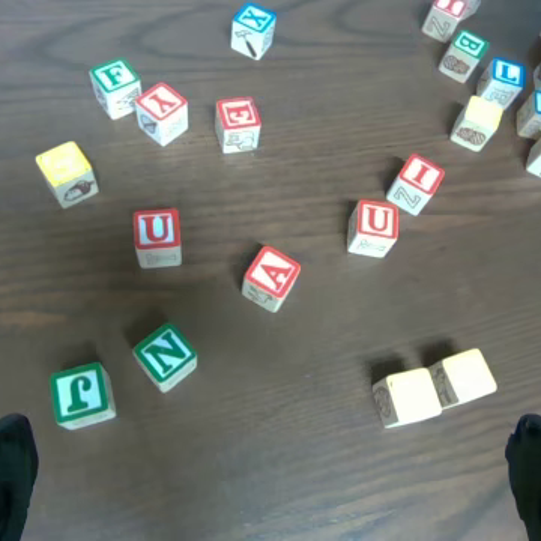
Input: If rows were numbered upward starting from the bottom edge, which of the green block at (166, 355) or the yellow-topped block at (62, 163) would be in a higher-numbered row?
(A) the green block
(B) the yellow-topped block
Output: (B)
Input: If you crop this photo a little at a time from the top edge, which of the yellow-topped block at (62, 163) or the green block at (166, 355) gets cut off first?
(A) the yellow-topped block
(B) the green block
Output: (A)
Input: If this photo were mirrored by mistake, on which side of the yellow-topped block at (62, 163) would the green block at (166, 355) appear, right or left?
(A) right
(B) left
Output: (B)
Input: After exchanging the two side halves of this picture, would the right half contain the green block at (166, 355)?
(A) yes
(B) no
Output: (A)
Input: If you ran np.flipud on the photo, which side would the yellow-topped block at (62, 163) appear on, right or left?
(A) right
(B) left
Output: (B)
